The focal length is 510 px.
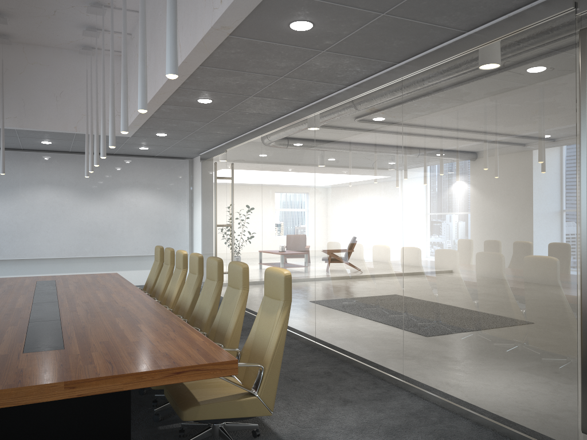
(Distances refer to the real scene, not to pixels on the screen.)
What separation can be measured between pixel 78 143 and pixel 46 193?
1.84 m

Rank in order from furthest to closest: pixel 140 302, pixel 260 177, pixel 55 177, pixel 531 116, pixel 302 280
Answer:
pixel 55 177 > pixel 260 177 > pixel 302 280 > pixel 140 302 > pixel 531 116

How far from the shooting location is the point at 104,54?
21.4 feet

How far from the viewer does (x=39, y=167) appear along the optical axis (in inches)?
465

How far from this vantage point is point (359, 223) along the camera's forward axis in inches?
245

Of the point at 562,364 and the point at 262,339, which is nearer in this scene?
the point at 562,364

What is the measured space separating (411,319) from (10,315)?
13.2ft

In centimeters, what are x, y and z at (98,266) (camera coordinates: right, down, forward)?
(-481, 116, 1257)

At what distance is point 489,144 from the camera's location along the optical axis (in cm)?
441

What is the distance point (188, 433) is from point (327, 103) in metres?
4.47

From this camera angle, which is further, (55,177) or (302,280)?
(55,177)

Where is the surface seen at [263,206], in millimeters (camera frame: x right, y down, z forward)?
(-534, -239, 9020)

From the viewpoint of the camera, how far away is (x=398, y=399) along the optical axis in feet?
16.9

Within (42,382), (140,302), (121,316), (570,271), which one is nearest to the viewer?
(42,382)

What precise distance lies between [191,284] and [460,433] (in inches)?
140

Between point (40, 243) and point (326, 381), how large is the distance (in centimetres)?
882

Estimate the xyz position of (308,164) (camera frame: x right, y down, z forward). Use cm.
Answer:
(22, -82, 745)

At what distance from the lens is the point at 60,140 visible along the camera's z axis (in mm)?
10441

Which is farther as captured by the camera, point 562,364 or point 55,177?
point 55,177

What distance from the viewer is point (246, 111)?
25.6 feet

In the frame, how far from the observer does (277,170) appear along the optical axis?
8478 mm

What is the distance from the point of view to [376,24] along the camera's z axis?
4.40 metres

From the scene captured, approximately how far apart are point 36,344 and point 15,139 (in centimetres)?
799
